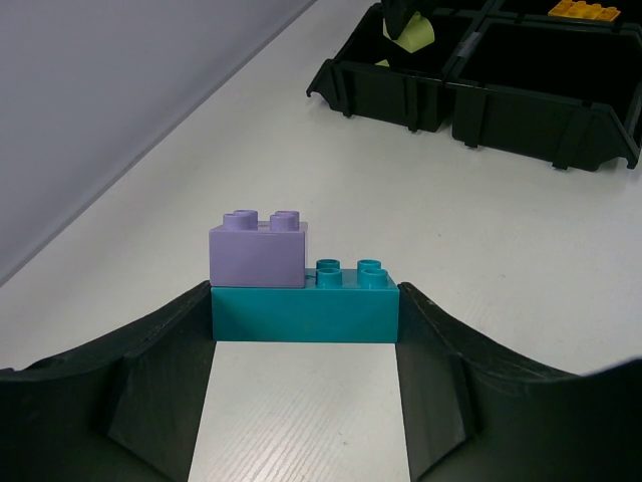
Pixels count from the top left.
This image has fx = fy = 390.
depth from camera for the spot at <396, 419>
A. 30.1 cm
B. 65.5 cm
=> A. 30.1 cm
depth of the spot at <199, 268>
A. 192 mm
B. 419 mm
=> B. 419 mm
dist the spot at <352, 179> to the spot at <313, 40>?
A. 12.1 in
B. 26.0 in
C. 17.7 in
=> A. 12.1 in
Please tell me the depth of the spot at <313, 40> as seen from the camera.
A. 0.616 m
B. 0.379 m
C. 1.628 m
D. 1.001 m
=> A. 0.616 m
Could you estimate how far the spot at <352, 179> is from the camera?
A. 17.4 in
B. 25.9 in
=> A. 17.4 in
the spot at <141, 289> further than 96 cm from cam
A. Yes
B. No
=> B. No
